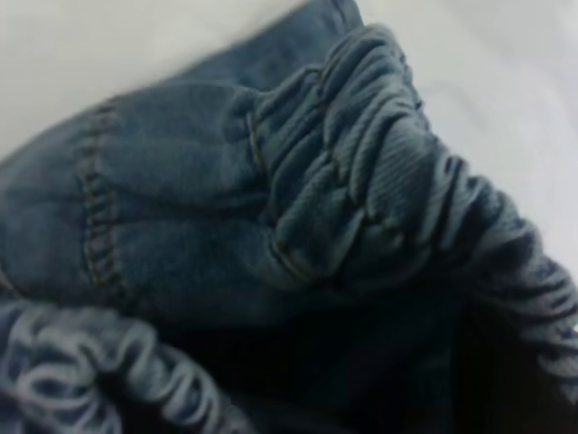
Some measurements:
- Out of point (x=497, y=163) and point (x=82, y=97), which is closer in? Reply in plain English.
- When point (x=497, y=163) and point (x=82, y=97) are compared by distance to the camera, the closer is point (x=82, y=97).
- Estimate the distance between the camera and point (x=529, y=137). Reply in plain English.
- In camera coordinates, point (x=529, y=137) has a depth of 35.7 centimetres.
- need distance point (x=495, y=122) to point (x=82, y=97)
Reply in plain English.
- As the crow flies, point (x=495, y=122) to point (x=82, y=97) is 24.3 centimetres.
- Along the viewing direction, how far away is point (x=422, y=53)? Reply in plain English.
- The distance from the camera to point (x=422, y=53) is 34.2 centimetres.
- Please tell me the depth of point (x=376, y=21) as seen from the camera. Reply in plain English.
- The distance between the camera and point (x=376, y=21) comes out to 33.5 centimetres.
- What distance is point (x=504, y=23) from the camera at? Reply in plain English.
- The distance between the camera and point (x=504, y=23) comes out to 36.4 centimetres.
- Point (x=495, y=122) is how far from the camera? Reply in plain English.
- The z-distance from the camera to point (x=495, y=122) is 35.0 centimetres.
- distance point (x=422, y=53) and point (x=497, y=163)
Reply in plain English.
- Point (x=497, y=163) lies at a distance from point (x=422, y=53) of about 8.2 centimetres.
